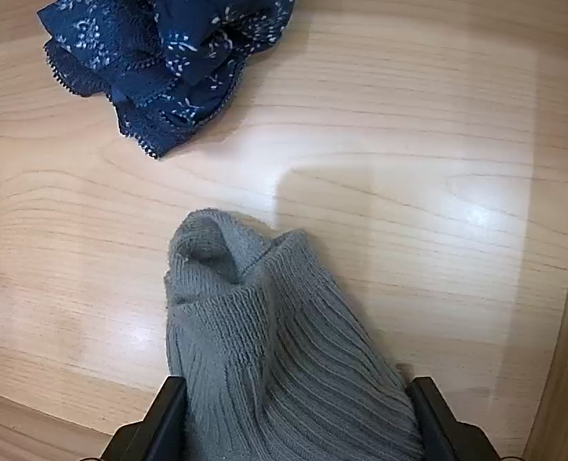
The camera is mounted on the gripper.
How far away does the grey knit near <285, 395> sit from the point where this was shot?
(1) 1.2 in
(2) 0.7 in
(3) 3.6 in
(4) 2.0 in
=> (3)
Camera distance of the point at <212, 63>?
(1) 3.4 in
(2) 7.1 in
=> (1)
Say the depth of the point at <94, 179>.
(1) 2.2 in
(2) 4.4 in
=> (2)
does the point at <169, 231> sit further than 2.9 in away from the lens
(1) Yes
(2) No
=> (1)
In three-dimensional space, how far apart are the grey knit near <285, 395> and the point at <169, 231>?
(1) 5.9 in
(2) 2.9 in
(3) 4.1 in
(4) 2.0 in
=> (4)
